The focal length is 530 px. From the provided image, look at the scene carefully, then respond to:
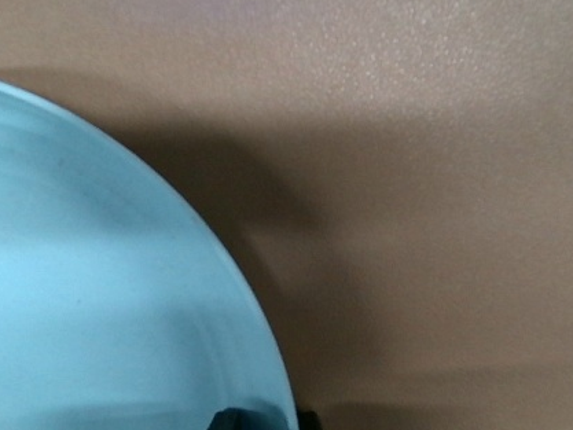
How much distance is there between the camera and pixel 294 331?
148 millimetres

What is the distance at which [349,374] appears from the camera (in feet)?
0.49

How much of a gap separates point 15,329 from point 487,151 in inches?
5.23

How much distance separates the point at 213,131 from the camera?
0.455 ft

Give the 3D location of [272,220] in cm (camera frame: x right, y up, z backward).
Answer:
(-0.4, -0.2, -14.2)

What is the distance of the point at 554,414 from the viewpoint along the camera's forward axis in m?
0.14

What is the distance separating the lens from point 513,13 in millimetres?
127

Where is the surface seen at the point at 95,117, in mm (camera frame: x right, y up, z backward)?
(-49, 25, -140)

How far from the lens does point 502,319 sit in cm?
14.1

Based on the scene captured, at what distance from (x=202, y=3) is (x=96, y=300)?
80 mm

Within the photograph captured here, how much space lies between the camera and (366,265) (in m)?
0.14

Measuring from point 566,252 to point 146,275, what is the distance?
0.362 ft

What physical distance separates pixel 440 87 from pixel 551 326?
7.1 cm

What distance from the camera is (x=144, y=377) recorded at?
143 mm

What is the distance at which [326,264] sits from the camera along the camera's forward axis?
143mm

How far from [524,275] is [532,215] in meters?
0.02

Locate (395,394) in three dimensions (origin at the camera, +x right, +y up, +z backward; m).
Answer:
(0.031, -0.052, -0.149)

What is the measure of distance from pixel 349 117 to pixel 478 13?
0.04m
